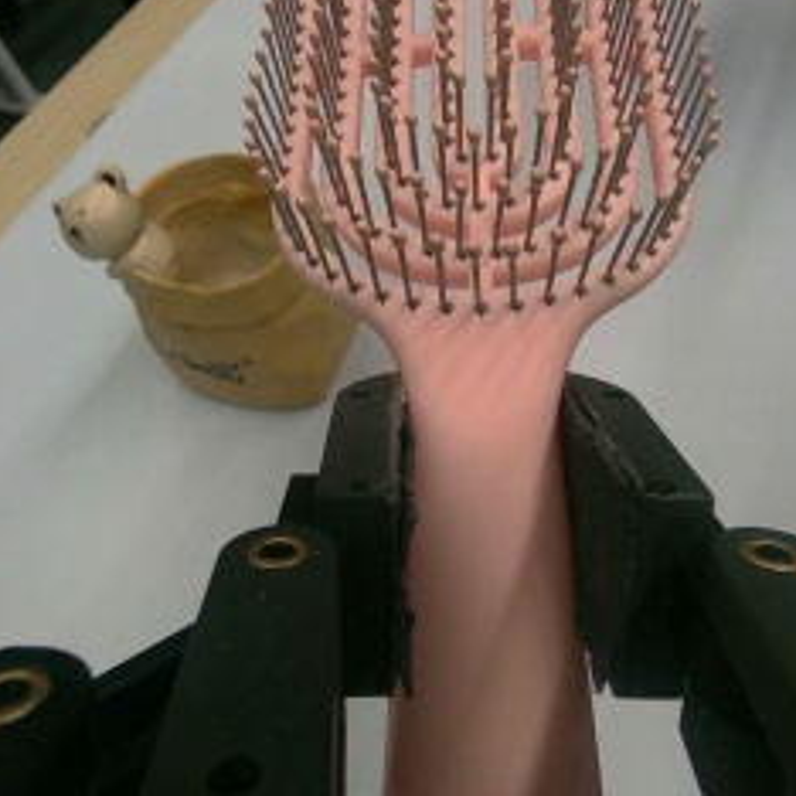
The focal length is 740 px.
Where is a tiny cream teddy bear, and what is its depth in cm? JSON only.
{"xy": [110, 233], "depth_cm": 24.0}
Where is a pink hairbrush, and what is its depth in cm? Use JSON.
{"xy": [522, 233], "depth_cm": 9.4}
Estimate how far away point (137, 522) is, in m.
0.289
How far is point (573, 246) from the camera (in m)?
0.090
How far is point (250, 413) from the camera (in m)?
0.308
